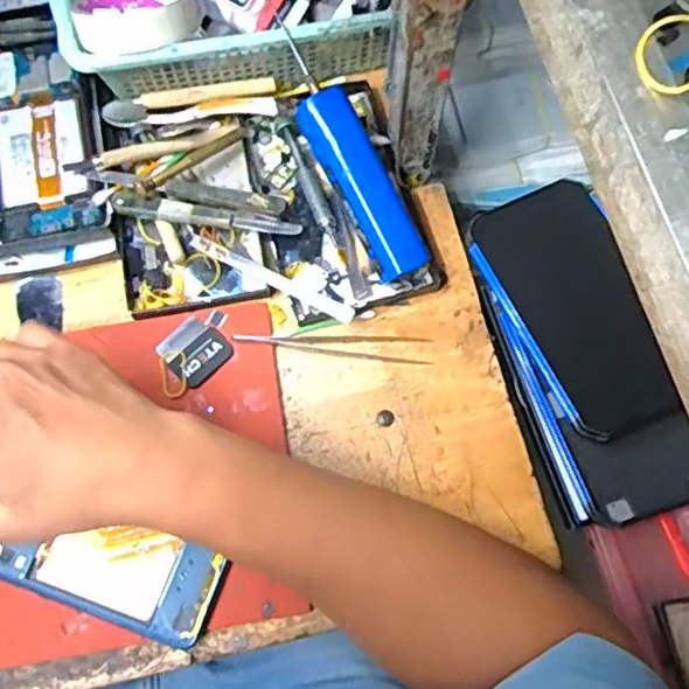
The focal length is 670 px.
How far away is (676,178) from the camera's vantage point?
23.5 cm

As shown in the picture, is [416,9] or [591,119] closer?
[591,119]

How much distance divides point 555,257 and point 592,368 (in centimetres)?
8.2

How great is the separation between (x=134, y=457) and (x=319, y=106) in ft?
0.828

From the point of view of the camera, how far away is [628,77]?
0.249m

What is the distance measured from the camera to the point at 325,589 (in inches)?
12.87

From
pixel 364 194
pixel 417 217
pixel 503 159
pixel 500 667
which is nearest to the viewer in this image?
pixel 500 667

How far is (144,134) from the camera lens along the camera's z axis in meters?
0.497

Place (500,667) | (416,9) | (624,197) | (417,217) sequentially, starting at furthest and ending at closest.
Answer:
(417,217), (416,9), (500,667), (624,197)

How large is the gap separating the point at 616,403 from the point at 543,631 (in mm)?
174

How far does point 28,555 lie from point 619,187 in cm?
37.1

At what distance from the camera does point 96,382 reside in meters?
0.337

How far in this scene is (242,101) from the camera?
490mm

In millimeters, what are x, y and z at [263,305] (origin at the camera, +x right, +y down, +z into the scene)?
(-56, -27, 461)

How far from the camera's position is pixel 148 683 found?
53.3 centimetres

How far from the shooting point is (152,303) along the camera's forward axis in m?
0.460

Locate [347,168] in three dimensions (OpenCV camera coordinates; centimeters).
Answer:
(0.2, -11.4, 43.2)

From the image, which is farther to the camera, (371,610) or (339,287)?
(339,287)

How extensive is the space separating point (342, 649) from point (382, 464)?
19.7 centimetres

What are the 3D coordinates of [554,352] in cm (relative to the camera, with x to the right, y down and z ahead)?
(14.6, 0.5, 46.5)

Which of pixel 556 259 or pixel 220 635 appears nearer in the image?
pixel 220 635

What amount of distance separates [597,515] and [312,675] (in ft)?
0.857

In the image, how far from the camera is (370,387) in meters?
0.447
